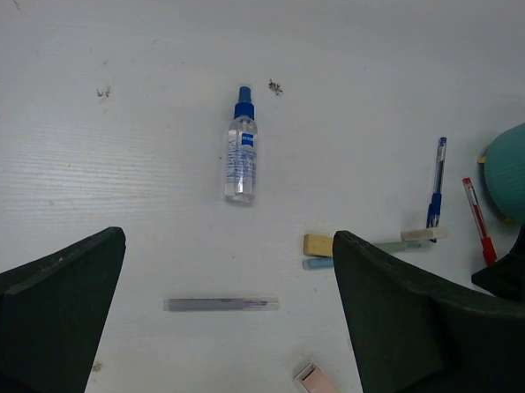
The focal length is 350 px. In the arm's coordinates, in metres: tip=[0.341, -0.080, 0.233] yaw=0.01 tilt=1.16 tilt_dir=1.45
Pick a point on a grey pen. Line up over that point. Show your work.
Grey pen: pixel (221, 305)
Where the gripper would land: (174, 265)
Offset right in the image ≈ 0.049 m
Offset up in the image ≈ -0.039 m
Image right, in the arm's axes = (cos(yaw), sin(yaw)) = (cos(0.01), sin(0.01)) = (1.000, 0.010)
Image up, in the arm's axes = (-sin(yaw), cos(yaw)) = (-0.010, 1.000)
Move = offset right × image right + offset up × image up = 0.049 × (1.000, 0.010) + (-0.039) × (-0.010, 1.000) = (0.049, -0.039) m
New position = tip + move = (0.341, -0.080) + (0.049, -0.039) = (0.390, -0.119) m
Length of the move = √(0.049² + (-0.039)²) = 0.063 m
Lined up to begin with (within 0.02 m)? 0.063 ≥ 0.02, so no
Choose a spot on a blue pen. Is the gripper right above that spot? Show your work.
Blue pen: pixel (437, 182)
Where the gripper would land: (174, 265)
Offset right in the image ≈ 0.336 m
Offset up in the image ≈ 0.114 m
Image right, in the arm's axes = (cos(yaw), sin(yaw)) = (cos(0.01), sin(0.01)) = (1.000, 0.010)
Image up, in the arm's axes = (-sin(yaw), cos(yaw)) = (-0.010, 1.000)
Move = offset right × image right + offset up × image up = 0.336 × (1.000, 0.010) + 0.114 × (-0.010, 1.000) = (0.335, 0.117) m
New position = tip + move = (0.341, -0.080) + (0.335, 0.117) = (0.676, 0.037) m
Length of the move = √(0.335² + 0.117²) = 0.355 m
Lined up (within 0.02 m)? 0.355 ≥ 0.02, so no
